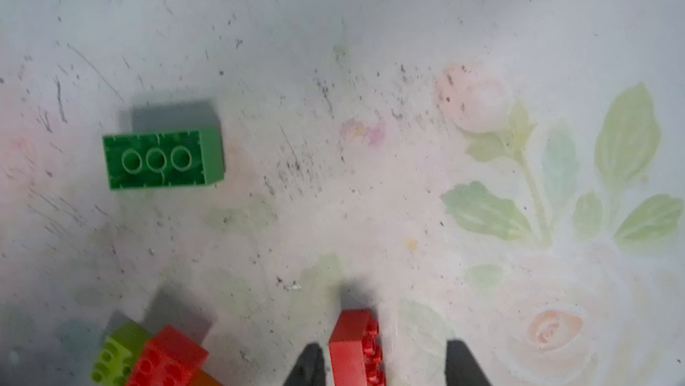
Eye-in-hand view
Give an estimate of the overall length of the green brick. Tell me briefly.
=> Around 7.3 centimetres long.
